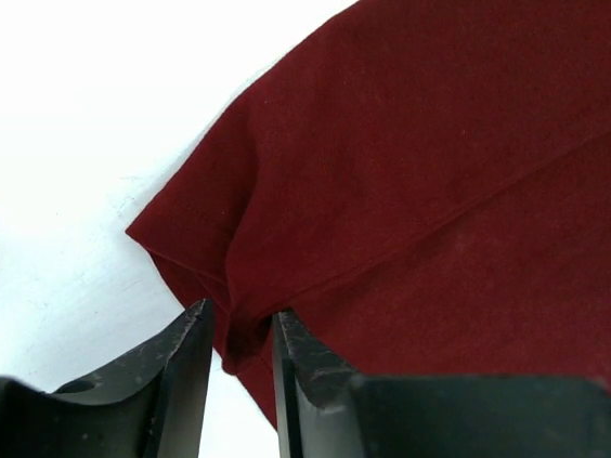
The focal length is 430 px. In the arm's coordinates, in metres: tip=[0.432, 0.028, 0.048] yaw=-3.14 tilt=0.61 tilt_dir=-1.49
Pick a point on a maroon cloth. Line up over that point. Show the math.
Maroon cloth: pixel (405, 186)
Where the gripper would land: (246, 292)
Offset right in the picture ≈ 0.059 m
Offset up in the picture ≈ 0.042 m
Picture right, in the arm's axes = (cos(yaw), sin(yaw)) = (cos(-3.14), sin(-3.14)) = (-1.000, -0.002)
Picture up, in the arm's axes = (-sin(yaw), cos(yaw)) = (0.002, -1.000)
Move = offset right * picture right + offset up * picture up = 0.059 * (-1.000, -0.002) + 0.042 * (0.002, -1.000) = (-0.059, -0.042) m
Target = tip + move = (0.432, 0.028) + (-0.059, -0.042) = (0.373, -0.014) m
Distance to move = sqrt((-0.059)^2 + (-0.042)^2) = 0.072 m
Already lined up (within 0.02 m)? 0.072 >= 0.02, so no
